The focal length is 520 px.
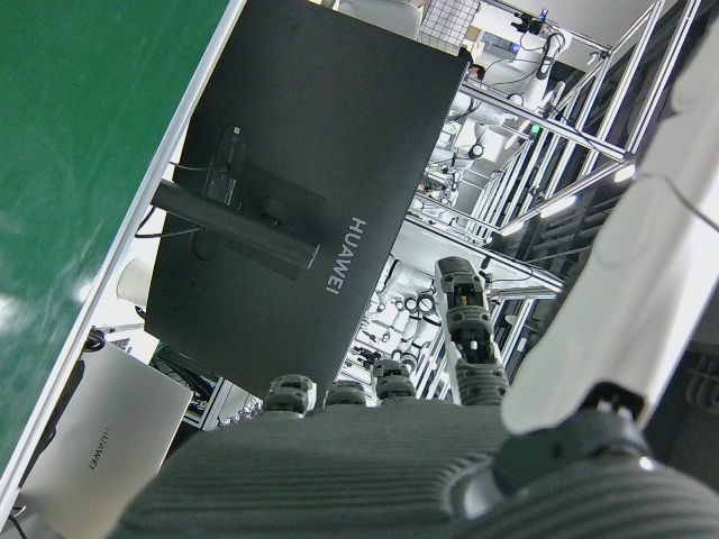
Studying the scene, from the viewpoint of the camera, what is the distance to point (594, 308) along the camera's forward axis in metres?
0.073

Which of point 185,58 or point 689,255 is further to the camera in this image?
point 185,58

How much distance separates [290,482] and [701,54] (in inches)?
3.40

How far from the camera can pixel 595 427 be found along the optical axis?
0.218 ft

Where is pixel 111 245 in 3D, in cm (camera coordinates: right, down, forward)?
(-13.9, -1.6, 29.1)

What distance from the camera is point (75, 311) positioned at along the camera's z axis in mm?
284

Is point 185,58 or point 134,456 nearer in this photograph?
point 185,58

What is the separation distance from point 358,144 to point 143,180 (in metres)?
0.376

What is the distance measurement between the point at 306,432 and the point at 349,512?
20 mm

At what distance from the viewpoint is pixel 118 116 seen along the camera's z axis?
0.250m

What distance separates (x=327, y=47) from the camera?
0.620m

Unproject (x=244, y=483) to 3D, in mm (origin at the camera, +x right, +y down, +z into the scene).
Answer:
(-18, 32, 79)

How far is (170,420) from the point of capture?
2.793 feet

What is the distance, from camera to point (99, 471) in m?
0.844

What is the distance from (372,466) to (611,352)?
39 millimetres

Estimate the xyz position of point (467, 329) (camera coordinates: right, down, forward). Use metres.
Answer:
(0.041, 0.021, 0.198)

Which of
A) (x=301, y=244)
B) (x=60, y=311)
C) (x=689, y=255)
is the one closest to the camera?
(x=689, y=255)

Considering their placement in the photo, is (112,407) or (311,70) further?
(112,407)

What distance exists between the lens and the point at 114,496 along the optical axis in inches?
33.10

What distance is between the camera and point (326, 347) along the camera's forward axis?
714mm

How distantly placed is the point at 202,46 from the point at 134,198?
93 millimetres

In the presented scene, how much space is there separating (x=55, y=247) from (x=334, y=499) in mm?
228

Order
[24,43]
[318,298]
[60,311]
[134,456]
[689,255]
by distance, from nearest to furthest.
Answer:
[689,255] → [24,43] → [60,311] → [318,298] → [134,456]
